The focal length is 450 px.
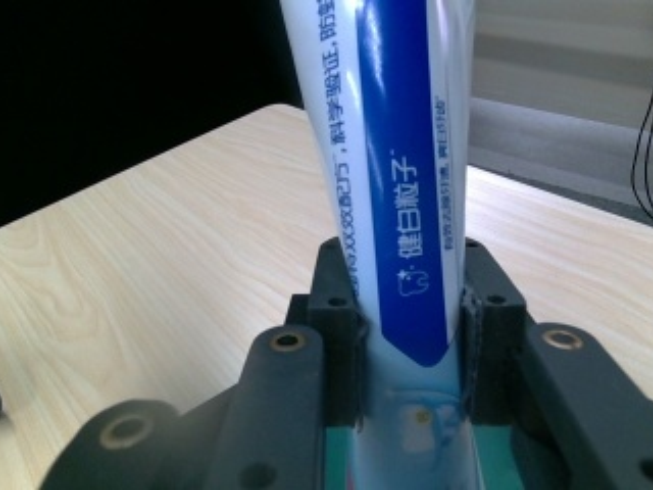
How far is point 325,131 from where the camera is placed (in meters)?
0.079

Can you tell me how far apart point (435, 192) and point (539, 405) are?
37 mm

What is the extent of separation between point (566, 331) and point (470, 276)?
0.020 meters

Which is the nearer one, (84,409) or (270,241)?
(84,409)

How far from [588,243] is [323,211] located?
0.735 feet

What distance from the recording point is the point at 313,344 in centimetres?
7.2

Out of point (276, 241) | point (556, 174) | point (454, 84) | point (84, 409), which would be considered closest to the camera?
point (454, 84)

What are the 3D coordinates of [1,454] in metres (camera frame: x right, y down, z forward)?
(-0.192, 0.124, 0.277)

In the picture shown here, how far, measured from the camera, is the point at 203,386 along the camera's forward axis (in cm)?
28.7

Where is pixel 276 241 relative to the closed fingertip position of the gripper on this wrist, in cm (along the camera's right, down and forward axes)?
(-6.0, -0.9, 28.0)

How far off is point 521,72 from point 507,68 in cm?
5.1

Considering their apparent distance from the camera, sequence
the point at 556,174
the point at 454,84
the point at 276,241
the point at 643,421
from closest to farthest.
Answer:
1. the point at 643,421
2. the point at 454,84
3. the point at 276,241
4. the point at 556,174

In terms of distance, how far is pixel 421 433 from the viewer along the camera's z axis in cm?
8.2

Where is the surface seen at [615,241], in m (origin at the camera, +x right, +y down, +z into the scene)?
(0.218, -0.002, 0.319)

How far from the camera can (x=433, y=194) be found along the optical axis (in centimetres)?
7.5

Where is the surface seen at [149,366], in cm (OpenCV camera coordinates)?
(-11.9, 8.2, 30.8)

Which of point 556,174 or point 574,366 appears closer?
point 574,366

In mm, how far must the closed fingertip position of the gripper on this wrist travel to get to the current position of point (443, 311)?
33

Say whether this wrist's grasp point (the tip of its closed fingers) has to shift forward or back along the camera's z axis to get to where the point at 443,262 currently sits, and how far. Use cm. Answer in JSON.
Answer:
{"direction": "back", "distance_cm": 3.3}

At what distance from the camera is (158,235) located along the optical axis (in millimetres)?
431

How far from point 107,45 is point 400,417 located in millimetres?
812

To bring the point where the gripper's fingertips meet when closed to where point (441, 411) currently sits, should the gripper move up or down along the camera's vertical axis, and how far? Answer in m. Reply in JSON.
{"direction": "down", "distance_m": 0.025}

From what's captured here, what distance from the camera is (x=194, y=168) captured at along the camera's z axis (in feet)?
1.726

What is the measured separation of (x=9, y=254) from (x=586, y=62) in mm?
1395

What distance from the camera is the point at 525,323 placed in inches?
2.98

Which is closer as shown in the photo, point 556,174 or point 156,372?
point 156,372

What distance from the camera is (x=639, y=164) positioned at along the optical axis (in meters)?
1.259
